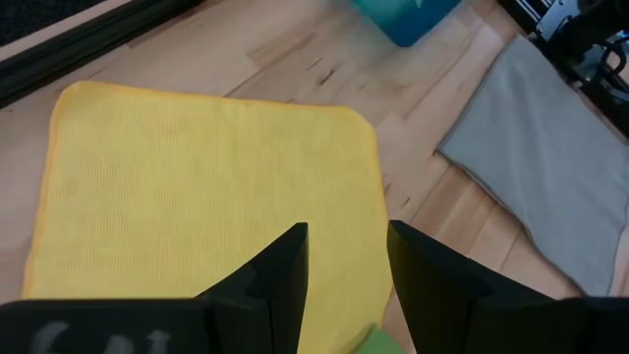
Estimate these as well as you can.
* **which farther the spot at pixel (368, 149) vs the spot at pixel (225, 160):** spot at pixel (368, 149)
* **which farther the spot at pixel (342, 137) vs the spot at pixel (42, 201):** spot at pixel (342, 137)
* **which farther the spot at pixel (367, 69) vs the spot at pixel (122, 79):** spot at pixel (367, 69)
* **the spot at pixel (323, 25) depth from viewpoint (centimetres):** 38.4
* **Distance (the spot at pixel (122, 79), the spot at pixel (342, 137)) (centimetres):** 21.8
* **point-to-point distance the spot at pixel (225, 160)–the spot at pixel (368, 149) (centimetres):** 15.4
